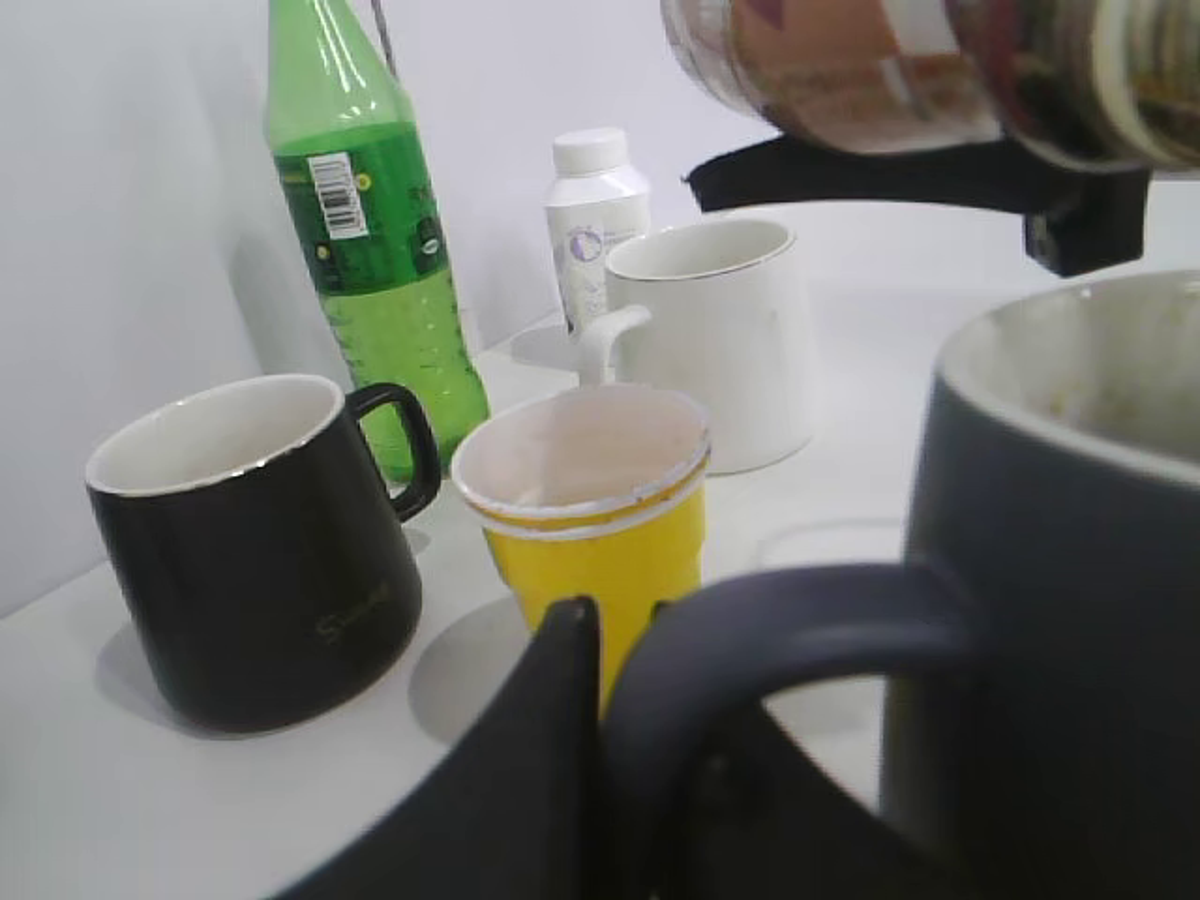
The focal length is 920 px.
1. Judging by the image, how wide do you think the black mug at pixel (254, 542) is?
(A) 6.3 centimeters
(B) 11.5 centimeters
B
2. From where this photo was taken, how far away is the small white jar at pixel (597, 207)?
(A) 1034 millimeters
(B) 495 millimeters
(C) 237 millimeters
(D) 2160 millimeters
B
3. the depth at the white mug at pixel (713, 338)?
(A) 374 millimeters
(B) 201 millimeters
A
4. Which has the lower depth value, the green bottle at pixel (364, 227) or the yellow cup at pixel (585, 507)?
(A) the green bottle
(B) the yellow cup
B
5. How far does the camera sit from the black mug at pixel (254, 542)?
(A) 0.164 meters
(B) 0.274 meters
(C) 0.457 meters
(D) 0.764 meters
B
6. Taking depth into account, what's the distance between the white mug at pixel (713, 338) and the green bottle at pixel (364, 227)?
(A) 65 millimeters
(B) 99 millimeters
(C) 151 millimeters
C
